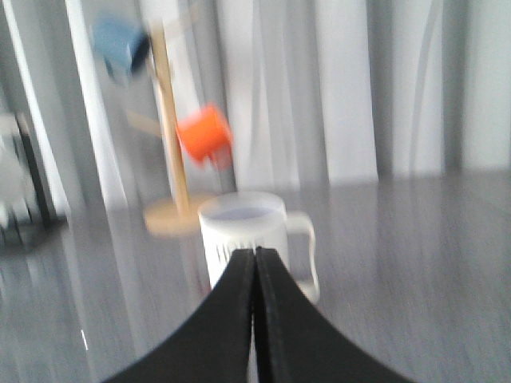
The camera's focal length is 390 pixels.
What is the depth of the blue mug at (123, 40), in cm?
59.7
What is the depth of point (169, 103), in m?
0.62
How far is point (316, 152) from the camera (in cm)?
78.1
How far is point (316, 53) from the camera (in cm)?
72.4
